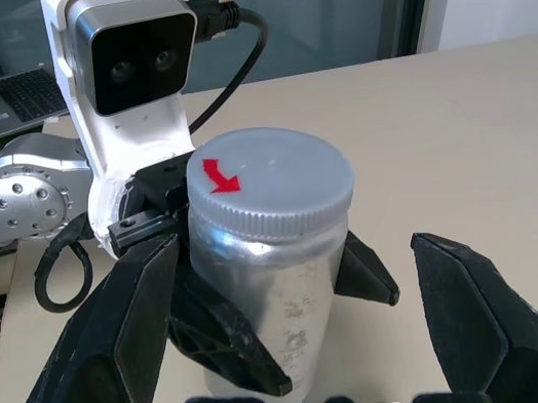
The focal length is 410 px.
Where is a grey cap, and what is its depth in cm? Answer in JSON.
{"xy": [274, 184], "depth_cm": 13.1}
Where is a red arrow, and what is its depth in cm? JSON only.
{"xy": [224, 184], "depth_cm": 12.9}
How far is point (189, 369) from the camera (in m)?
0.269
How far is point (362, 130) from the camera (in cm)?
55.3
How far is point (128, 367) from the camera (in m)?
0.080
